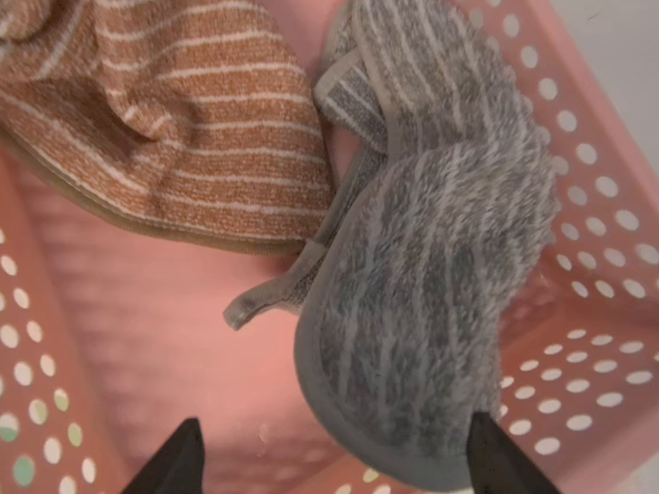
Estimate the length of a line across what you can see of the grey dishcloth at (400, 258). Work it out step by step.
Actual size ~ 16.5 cm
Edge pixels: (334, 439), (484, 34)
Size in pixels = sqrt((484 - 334)**2 + (439 - 34)**2) = 432 px
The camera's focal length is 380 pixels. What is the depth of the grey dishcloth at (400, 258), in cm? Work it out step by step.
Distance = focal length * actual size / size in pixels = 380 * 16.5 / 432 = 14.5 cm
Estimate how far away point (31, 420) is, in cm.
14.6
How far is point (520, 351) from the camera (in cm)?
20.2
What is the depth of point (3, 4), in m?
0.15
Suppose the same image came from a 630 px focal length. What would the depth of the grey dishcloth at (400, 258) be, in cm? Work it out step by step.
Distance = focal length * actual size / size in pixels = 630 * 16.5 / 432 = 24.1 cm
